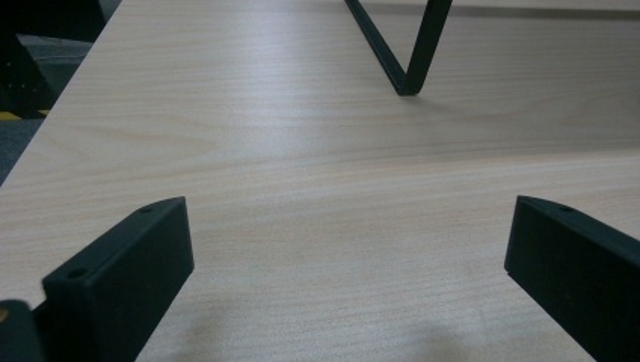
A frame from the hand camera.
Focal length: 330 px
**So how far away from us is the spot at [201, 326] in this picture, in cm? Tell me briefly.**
The range from the camera to the spot at [201, 326] is 13.8 cm.

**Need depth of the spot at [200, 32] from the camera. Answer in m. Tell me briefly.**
Relative to the camera, the spot at [200, 32] sits at a depth of 0.322 m.

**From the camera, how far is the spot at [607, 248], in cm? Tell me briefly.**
The estimated depth of the spot at [607, 248] from the camera is 7.0 cm.

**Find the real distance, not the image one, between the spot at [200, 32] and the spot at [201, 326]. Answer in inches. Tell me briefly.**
Measured in 3D, the distance from the spot at [200, 32] to the spot at [201, 326] is 11.3 in.

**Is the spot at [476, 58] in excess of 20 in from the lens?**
no

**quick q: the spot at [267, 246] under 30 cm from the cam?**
yes

